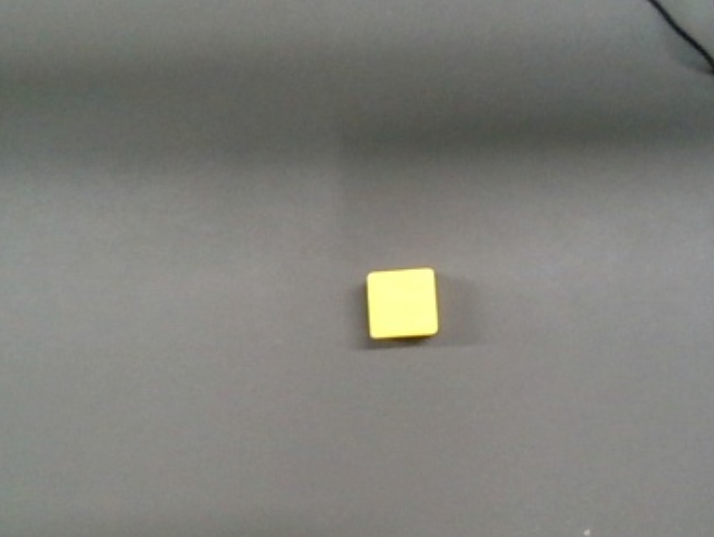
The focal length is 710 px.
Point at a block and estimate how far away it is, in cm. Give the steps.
Location: (401, 295)
Edge pixels: (369, 305), (437, 302)
Apparent size = √((437 - 369)² + (305 - 302)²) = 68 px
Physical size ≈ 5.1 cm
Depth = focal length · physical size / apparent size = 710 · 5.1 / 68 = 53.2 cm
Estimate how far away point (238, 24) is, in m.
0.582
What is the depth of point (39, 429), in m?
0.612
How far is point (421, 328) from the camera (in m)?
0.535
